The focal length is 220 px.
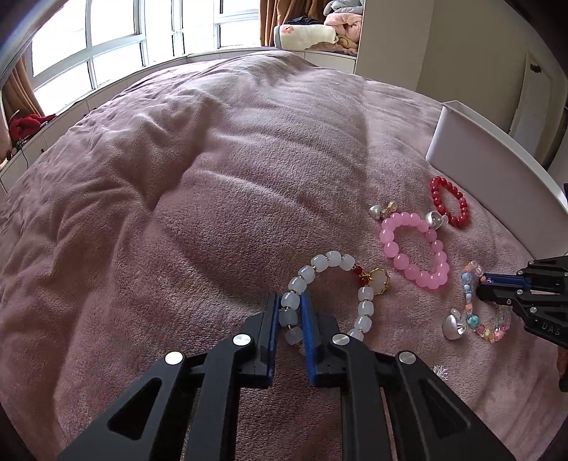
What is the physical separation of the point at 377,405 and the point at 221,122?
0.29 m

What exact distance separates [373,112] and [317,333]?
1.295 feet

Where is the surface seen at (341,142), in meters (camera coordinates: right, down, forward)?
(0.060, -0.112, 0.215)

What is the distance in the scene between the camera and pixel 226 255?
126 millimetres

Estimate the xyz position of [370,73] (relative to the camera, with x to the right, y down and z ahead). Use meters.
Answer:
(0.487, -0.991, 0.905)

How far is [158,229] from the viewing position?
13.9cm

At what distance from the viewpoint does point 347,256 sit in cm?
14.0

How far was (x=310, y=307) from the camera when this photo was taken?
0.339 feet

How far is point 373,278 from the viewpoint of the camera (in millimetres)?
137

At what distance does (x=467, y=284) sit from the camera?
144 mm

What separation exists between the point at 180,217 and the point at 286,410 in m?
0.14

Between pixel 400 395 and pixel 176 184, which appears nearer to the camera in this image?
pixel 400 395

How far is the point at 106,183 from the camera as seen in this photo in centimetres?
14.6

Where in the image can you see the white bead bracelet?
[333, 260]

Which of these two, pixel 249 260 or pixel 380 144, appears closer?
pixel 249 260

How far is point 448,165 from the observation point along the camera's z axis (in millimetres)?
228

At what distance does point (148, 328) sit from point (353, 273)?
130mm

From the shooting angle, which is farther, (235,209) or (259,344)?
(235,209)
